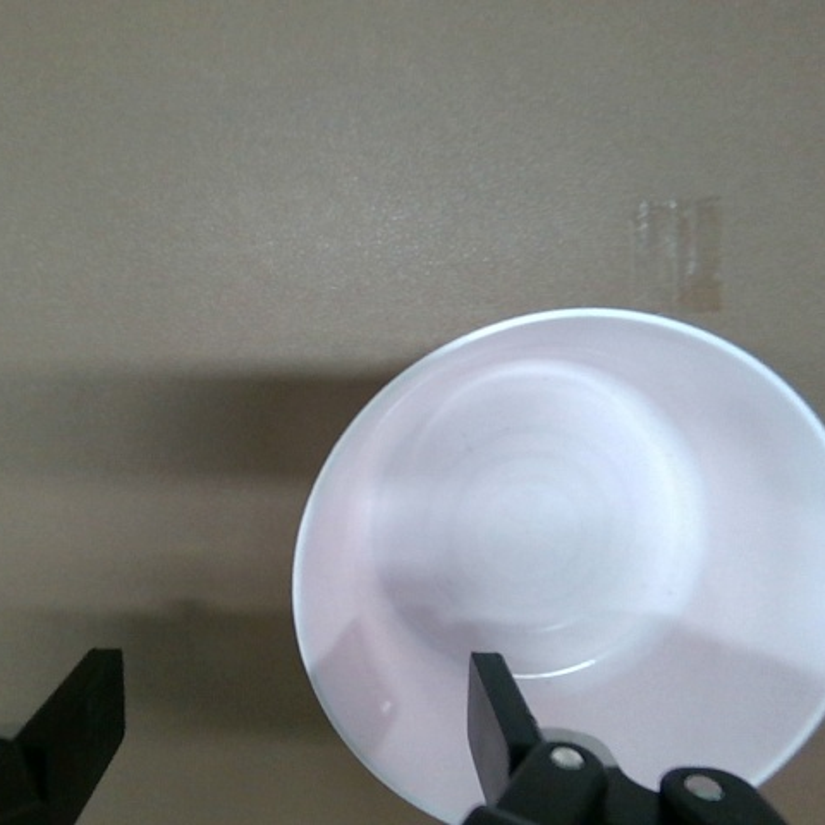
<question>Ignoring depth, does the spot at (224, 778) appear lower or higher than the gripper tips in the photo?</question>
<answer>Lower.</answer>
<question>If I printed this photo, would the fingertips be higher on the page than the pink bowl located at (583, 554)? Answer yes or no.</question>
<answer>No.</answer>
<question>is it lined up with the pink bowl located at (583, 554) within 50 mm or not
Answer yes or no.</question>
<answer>No.</answer>
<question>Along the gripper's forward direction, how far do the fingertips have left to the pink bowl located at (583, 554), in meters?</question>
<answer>0.019</answer>
